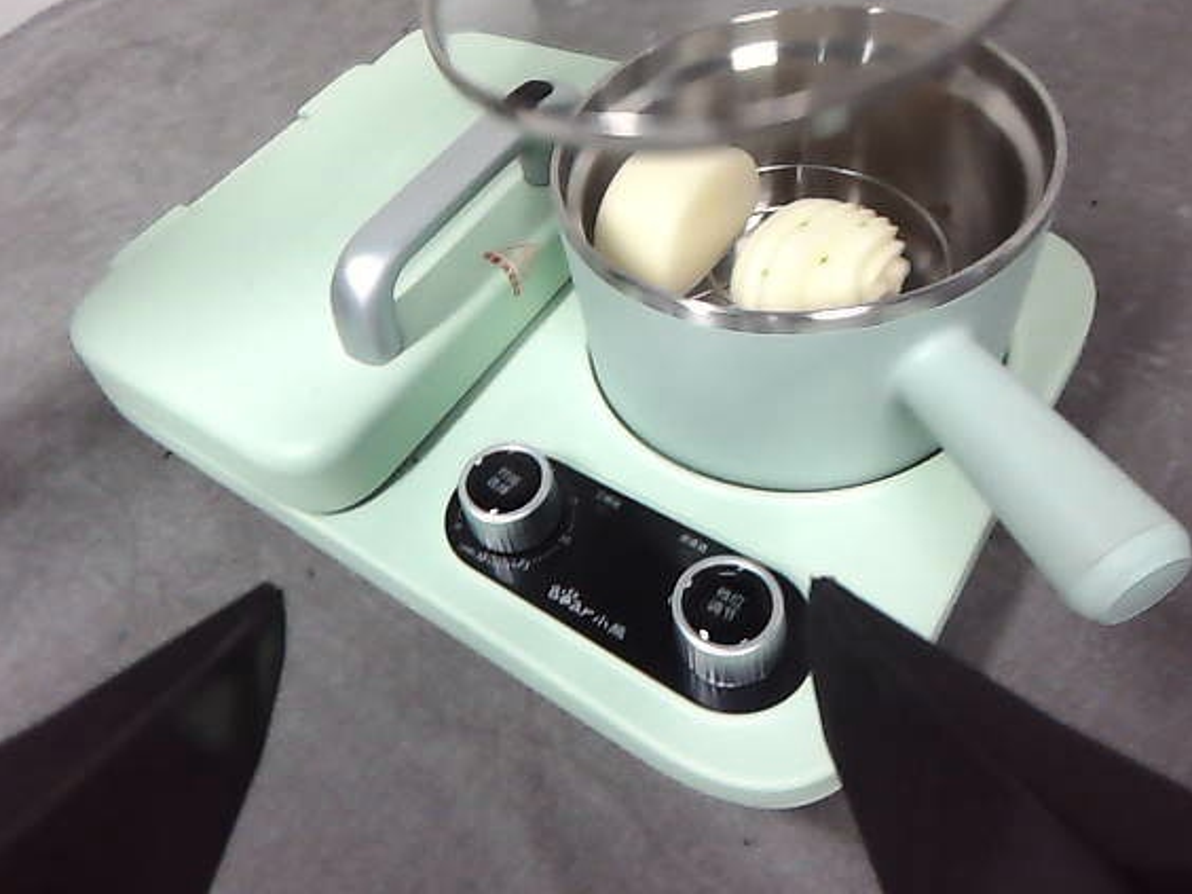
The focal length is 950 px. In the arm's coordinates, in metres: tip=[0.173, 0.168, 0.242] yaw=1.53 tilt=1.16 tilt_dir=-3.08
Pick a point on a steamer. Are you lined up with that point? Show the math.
Steamer: pixel (799, 377)
Spot straight below the gripper: below the image
Offset right in the image: about 0.054 m
Offset up in the image: about 0.131 m
Image right, in the arm's axes = (cos(yaw), sin(yaw)) = (cos(1.53), sin(1.53)) = (0.041, 0.999)
Image up, in the arm's axes = (-sin(yaw), cos(yaw)) = (-0.999, 0.041)
Move = offset right * image right + offset up * image up = 0.054 * (0.041, 0.999) + 0.131 * (-0.999, 0.041) = (-0.129, 0.059) m
Goal = tip + move = (0.173, 0.168) + (-0.129, 0.059) = (0.044, 0.227) m
Distance to move = sqrt((-0.129)^2 + 0.059^2) = 0.142 m
Lined up (within 0.02 m)? 0.142 >= 0.02, so no
